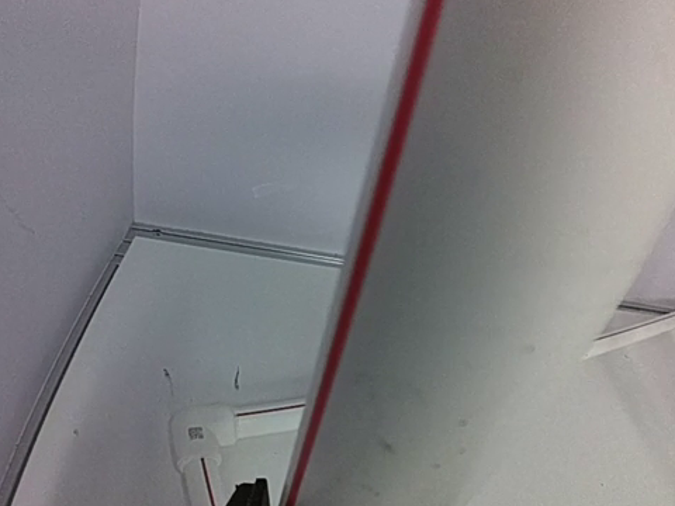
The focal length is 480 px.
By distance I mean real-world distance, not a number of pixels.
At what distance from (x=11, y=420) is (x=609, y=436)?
0.559 metres

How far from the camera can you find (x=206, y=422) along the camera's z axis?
34.5cm

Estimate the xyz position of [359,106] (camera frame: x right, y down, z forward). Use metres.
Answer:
(0.024, -0.161, 0.509)

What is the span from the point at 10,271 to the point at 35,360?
9.2 cm

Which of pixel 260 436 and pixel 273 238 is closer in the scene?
pixel 260 436

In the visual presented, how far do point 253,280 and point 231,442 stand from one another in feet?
0.674

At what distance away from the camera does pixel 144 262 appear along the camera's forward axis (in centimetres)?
50.5

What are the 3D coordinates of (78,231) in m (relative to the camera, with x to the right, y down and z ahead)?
(-0.243, -0.021, 0.404)

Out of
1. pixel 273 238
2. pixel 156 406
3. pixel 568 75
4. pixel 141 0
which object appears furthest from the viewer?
pixel 273 238

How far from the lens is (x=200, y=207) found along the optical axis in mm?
577

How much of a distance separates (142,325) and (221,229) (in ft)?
0.642

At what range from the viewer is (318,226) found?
0.597 meters

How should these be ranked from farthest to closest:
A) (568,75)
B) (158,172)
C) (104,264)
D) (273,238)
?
(273,238)
(158,172)
(104,264)
(568,75)

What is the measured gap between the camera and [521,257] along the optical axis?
0.123 feet

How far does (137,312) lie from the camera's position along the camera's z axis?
0.443 meters

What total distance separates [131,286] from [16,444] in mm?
212

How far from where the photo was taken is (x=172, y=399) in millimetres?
373

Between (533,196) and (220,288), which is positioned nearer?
(533,196)

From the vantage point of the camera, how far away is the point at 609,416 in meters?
0.448

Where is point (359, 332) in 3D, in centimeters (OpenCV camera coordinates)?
(0.2, 0.8, 4.7)

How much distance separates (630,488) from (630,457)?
4.1cm

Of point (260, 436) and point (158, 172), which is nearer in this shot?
point (260, 436)

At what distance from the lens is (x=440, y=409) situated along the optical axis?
0.045 metres
